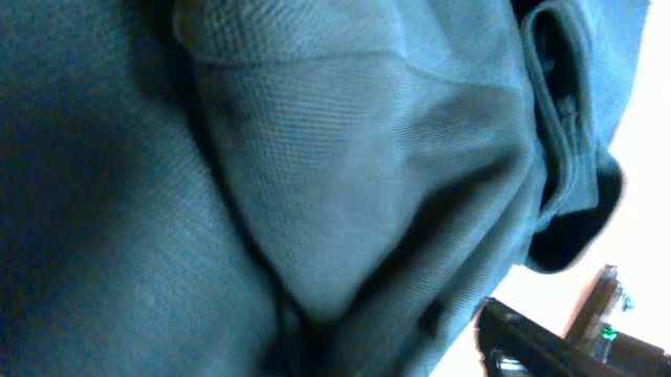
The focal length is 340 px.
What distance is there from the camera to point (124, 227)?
0.06 meters

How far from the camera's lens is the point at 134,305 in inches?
2.62

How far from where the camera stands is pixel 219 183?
0.232 ft

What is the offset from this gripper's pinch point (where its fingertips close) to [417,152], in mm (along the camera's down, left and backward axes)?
(-45, -26, -10)

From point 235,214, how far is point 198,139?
0.02 meters

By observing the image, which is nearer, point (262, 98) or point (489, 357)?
point (262, 98)

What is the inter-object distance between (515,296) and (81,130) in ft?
0.97

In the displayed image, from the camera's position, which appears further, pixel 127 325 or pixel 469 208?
pixel 469 208

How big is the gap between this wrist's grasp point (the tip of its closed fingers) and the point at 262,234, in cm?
3.5

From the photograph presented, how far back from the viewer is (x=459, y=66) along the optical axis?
116 millimetres

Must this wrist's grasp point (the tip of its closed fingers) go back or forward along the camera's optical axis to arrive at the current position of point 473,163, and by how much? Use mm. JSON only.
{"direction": "forward", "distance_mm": 22}

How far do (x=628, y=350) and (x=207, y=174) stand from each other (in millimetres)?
494

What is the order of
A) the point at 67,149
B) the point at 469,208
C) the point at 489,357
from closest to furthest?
the point at 67,149 → the point at 489,357 → the point at 469,208

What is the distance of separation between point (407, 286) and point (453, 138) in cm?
5.1

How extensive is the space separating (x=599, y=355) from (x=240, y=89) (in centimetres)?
49.3

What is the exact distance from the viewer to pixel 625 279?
0.49 meters

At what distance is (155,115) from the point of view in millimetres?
64

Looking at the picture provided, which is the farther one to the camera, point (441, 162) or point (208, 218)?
point (441, 162)

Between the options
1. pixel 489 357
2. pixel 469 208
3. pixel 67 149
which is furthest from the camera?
pixel 469 208

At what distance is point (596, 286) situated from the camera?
0.46 m

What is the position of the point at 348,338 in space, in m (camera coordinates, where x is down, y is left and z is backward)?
(0.039, -0.003, -0.088)

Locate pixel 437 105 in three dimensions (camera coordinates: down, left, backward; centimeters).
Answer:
(-2.7, -3.3, -11.1)

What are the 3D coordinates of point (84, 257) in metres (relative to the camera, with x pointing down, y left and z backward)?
(0.012, 0.046, -0.062)

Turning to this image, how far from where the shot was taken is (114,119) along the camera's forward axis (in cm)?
6.3

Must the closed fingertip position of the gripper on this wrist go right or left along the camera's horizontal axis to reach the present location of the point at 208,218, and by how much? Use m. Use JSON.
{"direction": "left", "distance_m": 0.026}

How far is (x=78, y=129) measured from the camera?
6.1 centimetres
